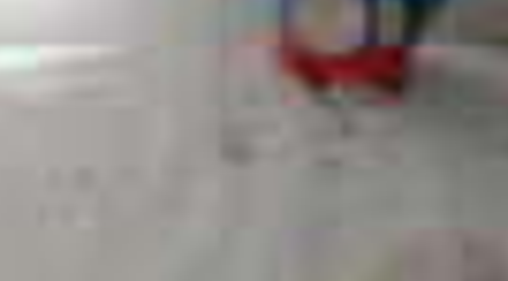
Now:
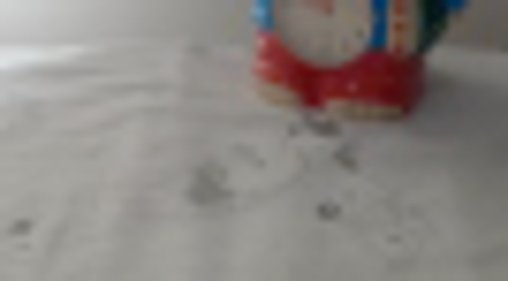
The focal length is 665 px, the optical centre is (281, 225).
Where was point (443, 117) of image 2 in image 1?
[427, 97]
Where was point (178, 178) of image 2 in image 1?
[210, 143]
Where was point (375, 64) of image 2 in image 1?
[369, 54]
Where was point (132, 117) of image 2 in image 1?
[170, 99]
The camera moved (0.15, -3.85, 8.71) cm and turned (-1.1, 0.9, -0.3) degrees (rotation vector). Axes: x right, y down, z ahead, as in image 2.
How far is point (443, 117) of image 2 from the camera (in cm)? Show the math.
Same point in image 1: (427, 97)
Lens distortion: small
Without the rotation = (427, 97) rotated by (1.1, -0.9, 0.3) degrees = (417, 85)
Shift in y = 85 - 117 = -32 px
Pixels from centre = 85 - 225 = -140 px
Depth = (focal length * move down - pixels from centre * move ahead) / shift = (665 * (-3.85) - (-140) * 8.71) / (-32) = (-2560.25 - (-1219.4)) / (-32) = -1340.85 / (-32) = 41.9 cm
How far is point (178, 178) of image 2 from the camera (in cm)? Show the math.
Same point in image 1: (210, 143)
Lens distortion: small
Without the rotation = (210, 143) rotated by (1.1, -0.9, 0.3) degrees = (200, 129)
Shift in y = 129 - 178 = -49 px
Pixels from centre = 129 - 225 = -96 px
Depth = (focal length * move down - pixels from centre * move ahead) / shift = (665 * (-3.85) - (-96) * 8.71) / (-49) = (-2560.25 - (-836.16)) / (-49) = -1724.09 / (-49) = 35.2 cm
